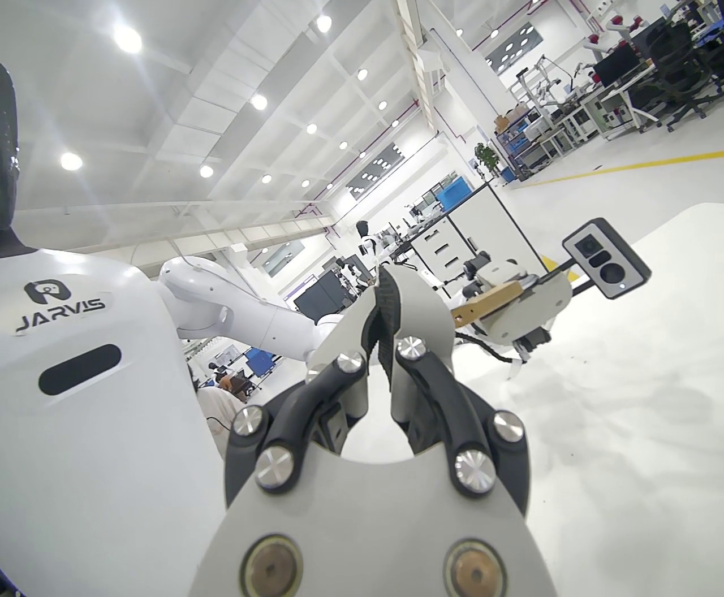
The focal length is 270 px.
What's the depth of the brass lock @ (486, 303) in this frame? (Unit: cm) Maybe 16.9 centimetres.
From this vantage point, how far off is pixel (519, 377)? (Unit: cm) Close to 44.3 centimetres.
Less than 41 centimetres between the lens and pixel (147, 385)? yes
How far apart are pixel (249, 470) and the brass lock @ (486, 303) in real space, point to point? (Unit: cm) My estimate is 15.4 centimetres.
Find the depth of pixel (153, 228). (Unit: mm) Its depth is about 4197 millimetres.
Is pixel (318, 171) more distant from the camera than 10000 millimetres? no
